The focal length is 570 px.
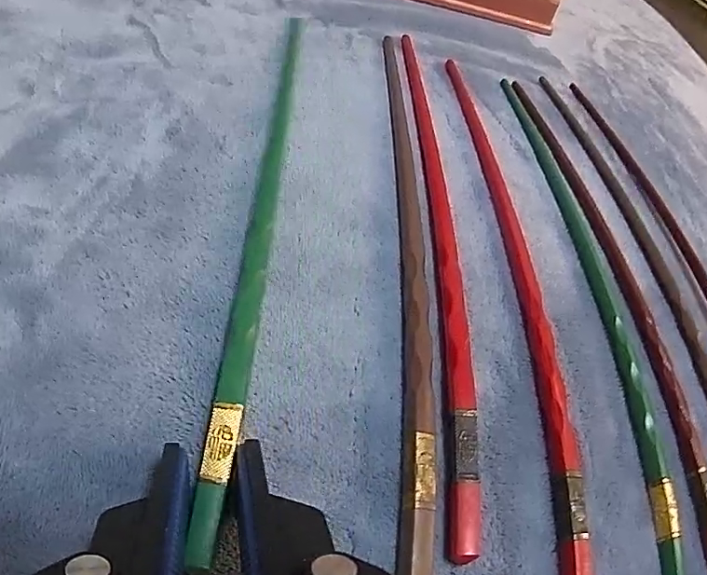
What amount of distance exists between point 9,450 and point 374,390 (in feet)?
0.302

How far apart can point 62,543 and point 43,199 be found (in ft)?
0.328

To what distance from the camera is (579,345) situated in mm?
184

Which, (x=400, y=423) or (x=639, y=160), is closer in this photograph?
(x=400, y=423)

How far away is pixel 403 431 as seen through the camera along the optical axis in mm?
145

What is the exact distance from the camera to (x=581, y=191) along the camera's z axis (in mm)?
234

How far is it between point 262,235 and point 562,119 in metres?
0.187

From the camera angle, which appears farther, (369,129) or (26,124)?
(369,129)

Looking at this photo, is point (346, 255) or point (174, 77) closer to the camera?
point (346, 255)

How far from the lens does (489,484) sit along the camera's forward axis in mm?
144

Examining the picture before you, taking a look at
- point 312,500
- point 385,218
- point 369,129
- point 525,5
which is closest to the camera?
point 312,500

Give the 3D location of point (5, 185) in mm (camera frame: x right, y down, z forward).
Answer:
(-103, -32, 148)

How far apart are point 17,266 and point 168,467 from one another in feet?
0.242

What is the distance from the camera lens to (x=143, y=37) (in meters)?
0.212

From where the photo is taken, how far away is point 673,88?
1.261ft

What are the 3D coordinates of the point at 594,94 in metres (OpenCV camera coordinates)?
(0.149, -0.112, 0.307)

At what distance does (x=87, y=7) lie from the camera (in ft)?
0.711

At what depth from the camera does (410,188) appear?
0.642 ft

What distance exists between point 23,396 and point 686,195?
0.320m

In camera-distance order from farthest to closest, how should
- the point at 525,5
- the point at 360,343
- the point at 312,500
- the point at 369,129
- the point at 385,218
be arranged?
1. the point at 525,5
2. the point at 369,129
3. the point at 385,218
4. the point at 360,343
5. the point at 312,500

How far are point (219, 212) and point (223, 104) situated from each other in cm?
5.4

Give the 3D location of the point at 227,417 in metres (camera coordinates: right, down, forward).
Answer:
(-0.029, 0.030, 0.130)

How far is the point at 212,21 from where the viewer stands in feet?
0.763
